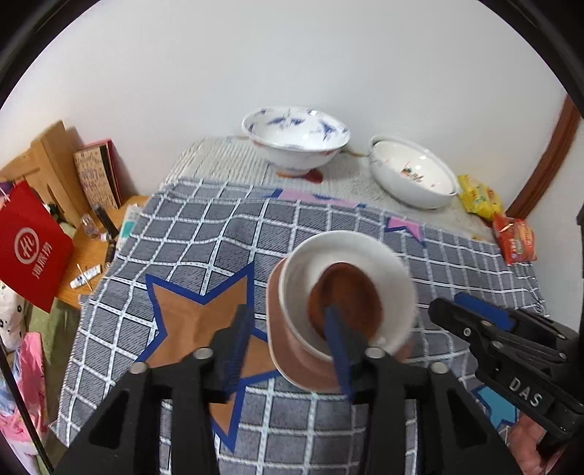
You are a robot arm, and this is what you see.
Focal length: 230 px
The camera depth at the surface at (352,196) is 14.2 inches.
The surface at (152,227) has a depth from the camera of 10.9 inches.
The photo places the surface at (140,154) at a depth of 18.4 inches.
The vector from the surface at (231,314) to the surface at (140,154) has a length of 21.0 inches.
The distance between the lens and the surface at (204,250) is 9.7 inches.
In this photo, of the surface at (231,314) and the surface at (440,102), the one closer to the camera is the surface at (231,314).
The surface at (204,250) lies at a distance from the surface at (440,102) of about 21.2 inches.
